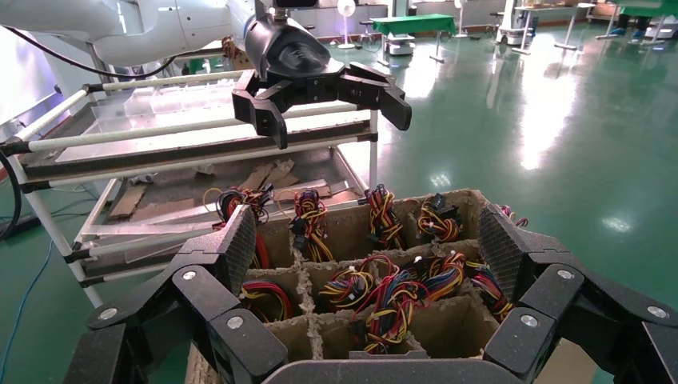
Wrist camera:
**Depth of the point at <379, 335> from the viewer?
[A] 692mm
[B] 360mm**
B

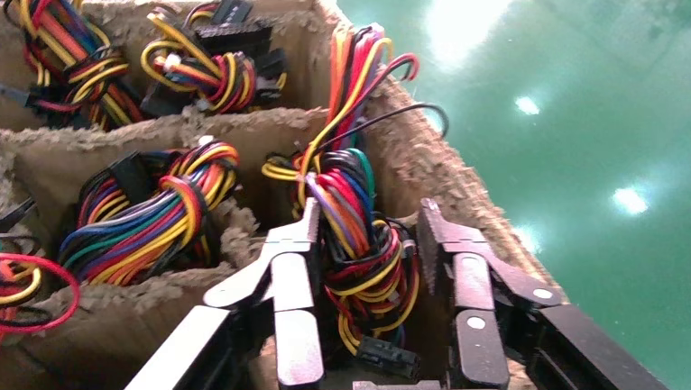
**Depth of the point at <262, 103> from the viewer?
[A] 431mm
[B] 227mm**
B

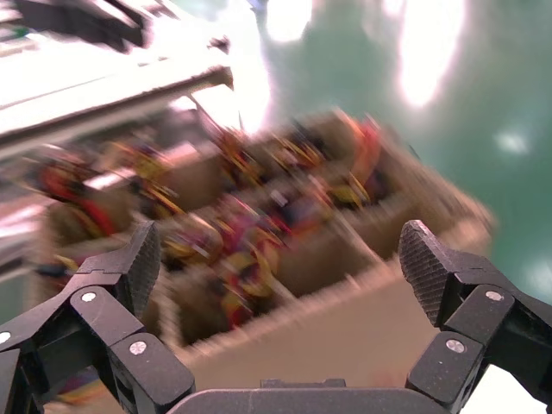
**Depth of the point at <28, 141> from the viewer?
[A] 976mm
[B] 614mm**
A

